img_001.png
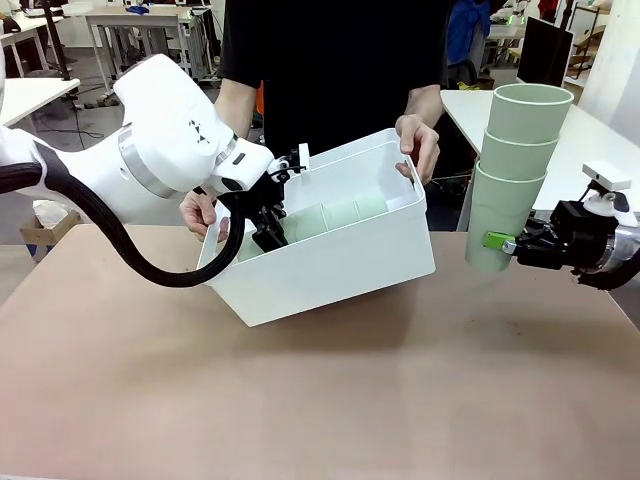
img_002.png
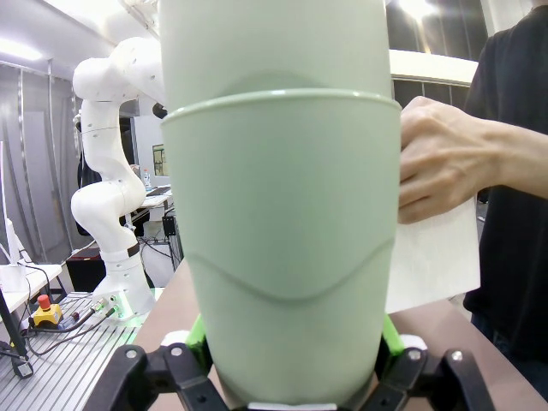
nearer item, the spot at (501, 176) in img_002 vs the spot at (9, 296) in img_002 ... the spot at (501, 176) in img_002
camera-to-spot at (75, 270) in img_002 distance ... 1952 mm
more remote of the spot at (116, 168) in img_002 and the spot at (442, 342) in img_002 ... the spot at (116, 168) in img_002
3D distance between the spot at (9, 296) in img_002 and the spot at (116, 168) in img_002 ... 538 mm
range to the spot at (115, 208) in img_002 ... 878 mm
